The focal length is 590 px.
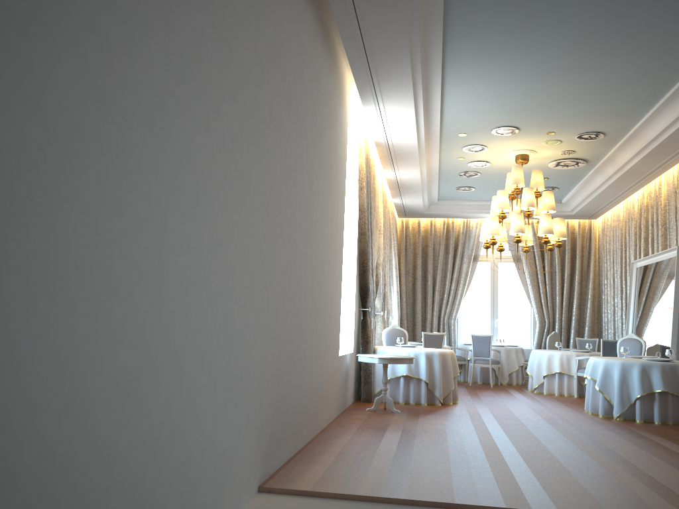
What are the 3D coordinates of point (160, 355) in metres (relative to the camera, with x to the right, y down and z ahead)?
(-0.80, 0.45, 2.63)

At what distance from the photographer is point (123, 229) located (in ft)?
7.53

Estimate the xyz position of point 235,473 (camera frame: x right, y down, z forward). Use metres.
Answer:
(-0.65, 1.37, 3.66)

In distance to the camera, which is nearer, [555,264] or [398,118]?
[398,118]

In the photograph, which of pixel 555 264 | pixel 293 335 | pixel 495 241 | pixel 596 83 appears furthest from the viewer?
pixel 555 264

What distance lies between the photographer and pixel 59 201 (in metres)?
1.90

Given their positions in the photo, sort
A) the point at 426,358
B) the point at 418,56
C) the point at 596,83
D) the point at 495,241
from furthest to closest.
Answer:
the point at 495,241, the point at 426,358, the point at 596,83, the point at 418,56

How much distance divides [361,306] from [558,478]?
5334 mm

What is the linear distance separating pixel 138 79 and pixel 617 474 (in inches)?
190

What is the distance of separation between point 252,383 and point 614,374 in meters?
6.40

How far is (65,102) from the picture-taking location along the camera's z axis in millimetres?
1925

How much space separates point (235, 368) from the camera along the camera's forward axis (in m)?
3.62

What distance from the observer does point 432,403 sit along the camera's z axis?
913 centimetres

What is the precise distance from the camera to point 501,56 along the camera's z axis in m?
6.80

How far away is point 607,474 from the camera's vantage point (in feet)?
16.3

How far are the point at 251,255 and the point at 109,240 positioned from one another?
1.73 meters

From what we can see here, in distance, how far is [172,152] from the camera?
271 centimetres

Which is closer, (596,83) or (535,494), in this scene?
(535,494)

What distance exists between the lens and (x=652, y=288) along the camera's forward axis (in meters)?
10.4

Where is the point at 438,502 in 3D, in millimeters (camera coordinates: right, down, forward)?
(668, 1674, 3964)

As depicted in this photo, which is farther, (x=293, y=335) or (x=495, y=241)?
(x=495, y=241)

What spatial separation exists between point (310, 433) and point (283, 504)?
2032 mm

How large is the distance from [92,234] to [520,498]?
3466mm
